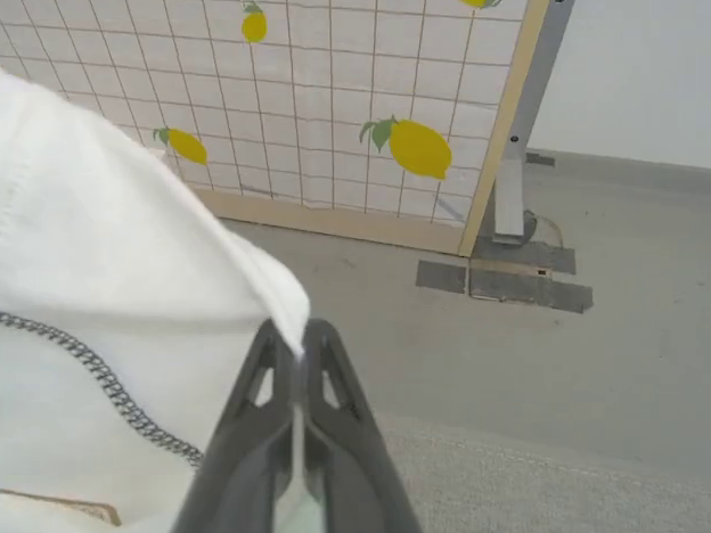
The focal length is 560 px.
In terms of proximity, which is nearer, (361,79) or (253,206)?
(361,79)

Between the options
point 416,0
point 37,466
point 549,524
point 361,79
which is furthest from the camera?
point 361,79

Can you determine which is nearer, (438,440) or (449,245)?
(438,440)

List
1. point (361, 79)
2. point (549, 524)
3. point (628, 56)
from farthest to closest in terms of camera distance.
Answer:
point (628, 56) → point (361, 79) → point (549, 524)

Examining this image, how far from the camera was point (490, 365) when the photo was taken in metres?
0.774

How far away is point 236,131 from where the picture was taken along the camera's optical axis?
0.770 m

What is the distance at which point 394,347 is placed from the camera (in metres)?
0.789

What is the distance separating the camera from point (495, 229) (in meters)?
0.830

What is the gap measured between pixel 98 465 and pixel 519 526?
9.88 inches

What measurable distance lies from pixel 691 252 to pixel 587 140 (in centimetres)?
22.1

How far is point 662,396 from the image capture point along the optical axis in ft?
2.460

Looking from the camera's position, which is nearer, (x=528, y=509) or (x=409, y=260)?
(x=528, y=509)

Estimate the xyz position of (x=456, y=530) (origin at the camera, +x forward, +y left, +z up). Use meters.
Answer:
(0.323, -0.056, -0.148)

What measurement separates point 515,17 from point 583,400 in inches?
18.08

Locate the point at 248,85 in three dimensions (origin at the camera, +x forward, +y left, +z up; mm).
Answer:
(706, 134, 227)

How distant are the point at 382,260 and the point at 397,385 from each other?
8.29 inches

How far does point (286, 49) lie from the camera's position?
0.654 metres

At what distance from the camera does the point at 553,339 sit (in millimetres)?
805

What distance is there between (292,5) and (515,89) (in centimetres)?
25.9

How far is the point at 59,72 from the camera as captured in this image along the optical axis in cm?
73.7

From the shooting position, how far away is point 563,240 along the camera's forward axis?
904mm

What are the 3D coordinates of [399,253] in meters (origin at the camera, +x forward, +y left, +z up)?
(0.890, -0.066, 0.020)

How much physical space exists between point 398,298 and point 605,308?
0.928ft
